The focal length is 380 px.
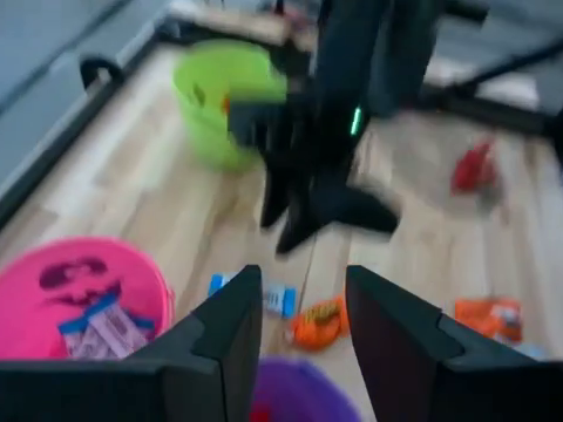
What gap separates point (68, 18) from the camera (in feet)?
7.256

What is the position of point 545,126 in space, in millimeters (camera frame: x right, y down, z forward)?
(465, -149, 677)

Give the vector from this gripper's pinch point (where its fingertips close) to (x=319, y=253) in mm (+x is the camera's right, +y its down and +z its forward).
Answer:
(40, 34, 367)

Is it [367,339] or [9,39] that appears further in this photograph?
[9,39]

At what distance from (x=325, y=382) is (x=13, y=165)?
1724 millimetres

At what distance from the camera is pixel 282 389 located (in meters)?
0.314

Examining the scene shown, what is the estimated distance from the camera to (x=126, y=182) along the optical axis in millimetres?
501

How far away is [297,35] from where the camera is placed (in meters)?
0.755

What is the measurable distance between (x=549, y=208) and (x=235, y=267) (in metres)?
0.485

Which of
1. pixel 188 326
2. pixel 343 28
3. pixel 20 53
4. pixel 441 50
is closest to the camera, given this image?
pixel 188 326

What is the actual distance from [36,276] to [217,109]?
13.62 inches

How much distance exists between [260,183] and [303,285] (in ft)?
0.525

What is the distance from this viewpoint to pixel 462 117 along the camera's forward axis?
0.683 meters

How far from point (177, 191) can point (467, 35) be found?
2915 millimetres

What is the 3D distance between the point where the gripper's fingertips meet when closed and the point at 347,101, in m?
0.200

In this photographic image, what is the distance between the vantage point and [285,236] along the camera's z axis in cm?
32.7

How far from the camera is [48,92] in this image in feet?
5.947

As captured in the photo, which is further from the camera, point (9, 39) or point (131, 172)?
point (9, 39)

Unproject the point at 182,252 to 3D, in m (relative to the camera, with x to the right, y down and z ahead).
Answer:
(-0.119, 0.050, 0.452)

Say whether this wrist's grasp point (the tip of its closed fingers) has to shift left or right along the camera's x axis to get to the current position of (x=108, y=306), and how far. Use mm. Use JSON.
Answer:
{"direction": "left", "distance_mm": 181}

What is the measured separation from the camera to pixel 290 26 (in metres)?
0.779

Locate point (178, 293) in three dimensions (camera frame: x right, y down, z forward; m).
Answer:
(-0.115, 0.093, 0.421)

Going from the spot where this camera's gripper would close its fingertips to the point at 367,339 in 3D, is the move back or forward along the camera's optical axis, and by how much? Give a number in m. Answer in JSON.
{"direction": "back", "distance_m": 0.022}

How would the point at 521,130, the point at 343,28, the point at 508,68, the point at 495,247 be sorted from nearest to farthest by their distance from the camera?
the point at 343,28
the point at 495,247
the point at 508,68
the point at 521,130

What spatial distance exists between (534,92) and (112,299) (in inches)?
32.57

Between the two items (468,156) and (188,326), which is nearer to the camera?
(188,326)

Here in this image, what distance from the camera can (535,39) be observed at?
9.251 feet
